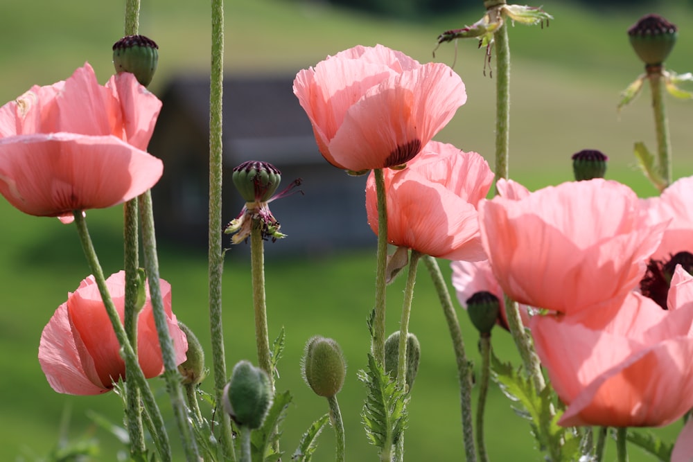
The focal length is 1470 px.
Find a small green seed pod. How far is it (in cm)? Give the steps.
Location: (248, 395)
Edge pixels: (247, 361), (249, 427)
Size in the image = √((249 − 247)² + (427 − 361)²) = 66 px
True size ≈ 3.0 cm
Depth = focal length × true size / size in the image = 1470 × 3.0 / 66 = 66.8 cm
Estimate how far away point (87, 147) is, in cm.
68.4
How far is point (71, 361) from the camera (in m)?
0.798
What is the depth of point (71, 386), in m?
0.801
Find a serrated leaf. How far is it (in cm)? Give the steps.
Location: (382, 406)
Edge pixels: (371, 354), (389, 449)
Size in the image = √((389 − 371)² + (449 − 354)²) = 97 px
True size ≈ 5.0 cm
Depth = focal length × true size / size in the image = 1470 × 5.0 / 97 = 75.8 cm
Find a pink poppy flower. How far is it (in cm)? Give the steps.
Location: (567, 244)
Edge pixels: (484, 248), (660, 238)
Size in the image = √((660 − 484)² + (248 − 238)²) = 176 px
True size ≈ 8.1 cm
Depth = focal length × true size / size in the image = 1470 × 8.1 / 176 = 67.7 cm
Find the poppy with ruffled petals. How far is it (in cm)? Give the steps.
Location: (377, 106)
Edge pixels: (305, 110), (466, 99)
Size in the image = √((466 − 305)² + (110 − 99)²) = 161 px
True size ≈ 8.5 cm
Depth = focal length × true size / size in the image = 1470 × 8.5 / 161 = 77.6 cm
